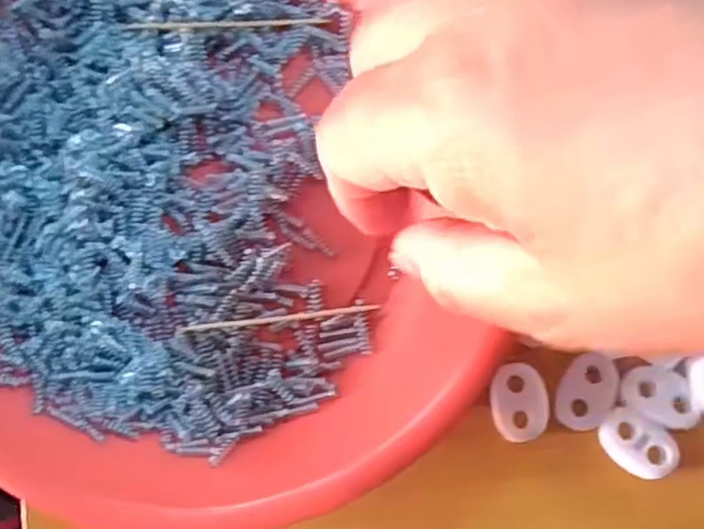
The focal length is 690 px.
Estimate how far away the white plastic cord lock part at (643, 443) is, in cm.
19.1
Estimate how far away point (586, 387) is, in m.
0.194
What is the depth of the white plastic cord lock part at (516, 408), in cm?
19.7
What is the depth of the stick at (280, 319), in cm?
20.6
